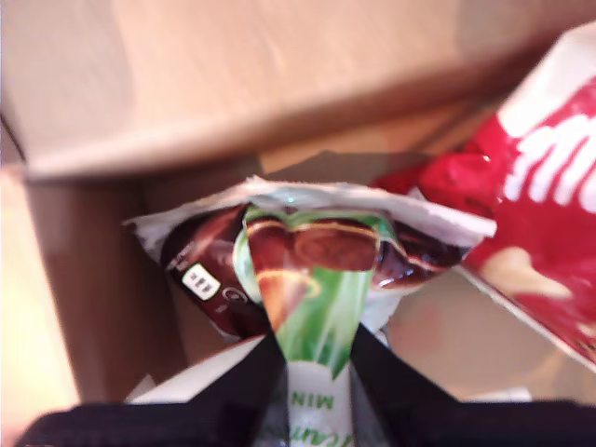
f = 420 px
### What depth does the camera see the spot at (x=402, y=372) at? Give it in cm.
8.9cm

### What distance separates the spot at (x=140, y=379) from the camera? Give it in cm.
14.6cm

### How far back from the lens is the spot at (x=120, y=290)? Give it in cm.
14.8cm

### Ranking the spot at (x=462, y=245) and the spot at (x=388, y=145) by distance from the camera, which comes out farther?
the spot at (x=388, y=145)

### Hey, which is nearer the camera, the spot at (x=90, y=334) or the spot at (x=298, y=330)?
the spot at (x=298, y=330)

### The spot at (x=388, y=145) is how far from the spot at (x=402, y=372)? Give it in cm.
10.1cm

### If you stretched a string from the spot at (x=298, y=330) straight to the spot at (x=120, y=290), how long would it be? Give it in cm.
7.6cm

